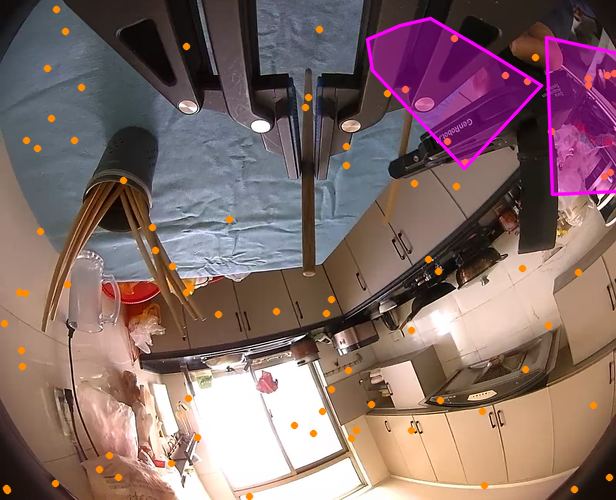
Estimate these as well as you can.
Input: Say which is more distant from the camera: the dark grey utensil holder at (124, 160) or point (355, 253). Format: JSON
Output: {"result": "point (355, 253)"}
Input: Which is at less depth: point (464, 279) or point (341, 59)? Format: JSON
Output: {"result": "point (341, 59)"}
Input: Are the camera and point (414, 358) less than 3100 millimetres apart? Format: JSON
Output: {"result": true}
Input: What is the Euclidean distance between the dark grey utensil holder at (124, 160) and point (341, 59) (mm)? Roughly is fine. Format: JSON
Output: {"result_mm": 266}
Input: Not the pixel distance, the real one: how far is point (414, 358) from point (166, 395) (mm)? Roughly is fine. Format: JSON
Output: {"result_mm": 1787}
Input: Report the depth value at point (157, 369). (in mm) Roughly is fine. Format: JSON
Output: {"result_mm": 1171}
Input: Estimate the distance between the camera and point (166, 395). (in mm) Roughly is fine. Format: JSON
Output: {"result_mm": 1116}
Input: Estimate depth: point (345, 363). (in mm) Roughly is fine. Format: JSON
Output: {"result_mm": 1967}
